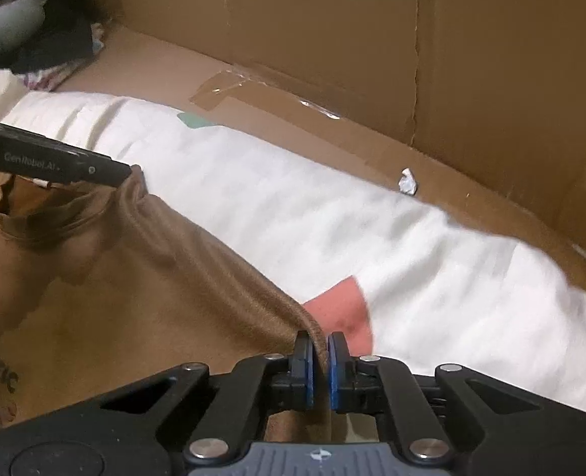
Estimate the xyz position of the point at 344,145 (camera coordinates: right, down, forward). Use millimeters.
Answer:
(38, -70, 277)

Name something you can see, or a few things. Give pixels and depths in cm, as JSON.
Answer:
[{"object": "white paper scrap", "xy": [408, 182], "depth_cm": 24.7}, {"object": "brown garment", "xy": [150, 312], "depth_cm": 17.9}, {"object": "bedding", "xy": [427, 252], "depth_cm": 20.3}]

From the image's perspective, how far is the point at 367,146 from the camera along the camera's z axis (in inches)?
10.72

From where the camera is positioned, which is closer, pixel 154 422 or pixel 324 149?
pixel 154 422

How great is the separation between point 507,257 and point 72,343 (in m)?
0.261

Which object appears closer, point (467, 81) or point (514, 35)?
point (514, 35)

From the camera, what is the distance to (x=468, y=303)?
181mm

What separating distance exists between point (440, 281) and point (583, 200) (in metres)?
0.105

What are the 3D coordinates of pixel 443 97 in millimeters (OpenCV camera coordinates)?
(93, -89, 211)

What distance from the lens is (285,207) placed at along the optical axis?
24.3cm

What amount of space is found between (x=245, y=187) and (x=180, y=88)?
18.3cm

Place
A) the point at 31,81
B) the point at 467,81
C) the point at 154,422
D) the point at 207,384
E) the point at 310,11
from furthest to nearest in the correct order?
the point at 31,81 → the point at 310,11 → the point at 467,81 → the point at 207,384 → the point at 154,422

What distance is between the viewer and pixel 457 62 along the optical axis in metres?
0.183

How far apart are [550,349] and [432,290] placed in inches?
2.86

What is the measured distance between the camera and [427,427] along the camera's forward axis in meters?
0.059

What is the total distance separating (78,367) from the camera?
186 millimetres

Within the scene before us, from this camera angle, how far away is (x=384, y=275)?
20.4 centimetres

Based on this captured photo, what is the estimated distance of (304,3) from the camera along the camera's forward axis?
23.7 cm
